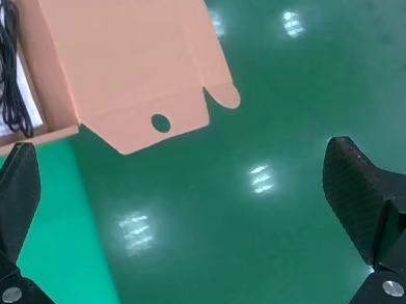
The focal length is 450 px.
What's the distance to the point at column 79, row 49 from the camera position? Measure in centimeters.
Around 42.2 cm.

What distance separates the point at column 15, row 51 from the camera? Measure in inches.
It's roughly 16.9 in from the lens.

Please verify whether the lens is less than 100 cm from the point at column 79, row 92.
Yep.

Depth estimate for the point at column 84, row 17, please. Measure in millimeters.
Estimated at 432 mm.

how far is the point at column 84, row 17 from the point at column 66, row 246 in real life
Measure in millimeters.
Looks like 228 mm.

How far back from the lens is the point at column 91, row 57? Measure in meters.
Looks like 0.429 m.

